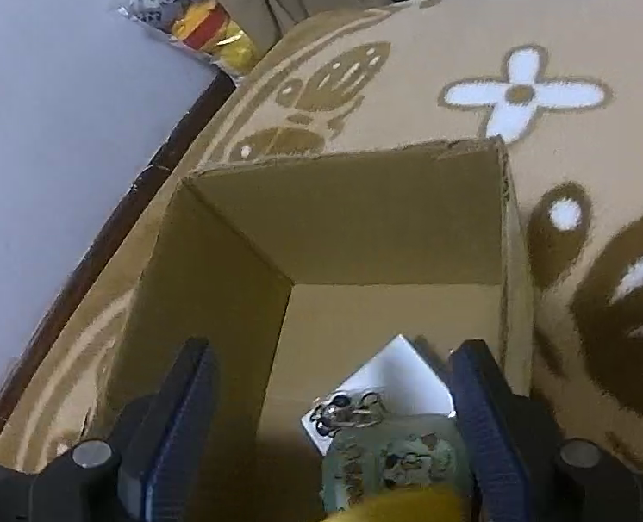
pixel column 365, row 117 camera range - 0.382 m
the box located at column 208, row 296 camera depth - 0.246 m
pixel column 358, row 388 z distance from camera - 0.231 m
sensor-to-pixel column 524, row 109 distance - 0.310 m
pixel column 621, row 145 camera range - 0.262 m
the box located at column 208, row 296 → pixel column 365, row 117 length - 0.202 m
